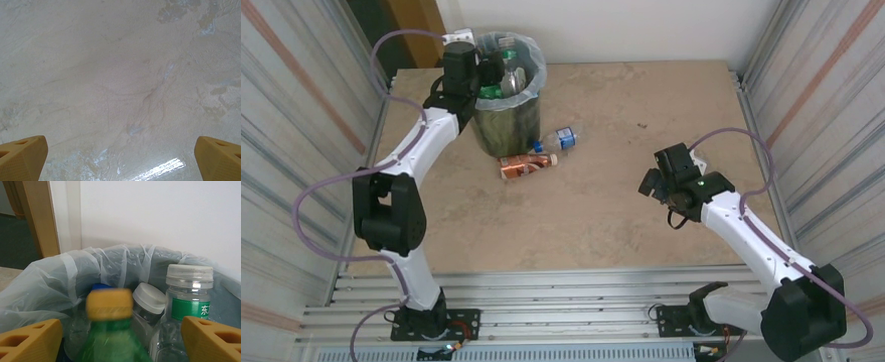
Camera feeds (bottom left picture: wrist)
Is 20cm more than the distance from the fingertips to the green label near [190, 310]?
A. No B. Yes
B

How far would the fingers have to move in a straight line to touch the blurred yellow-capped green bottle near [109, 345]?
1.4cm

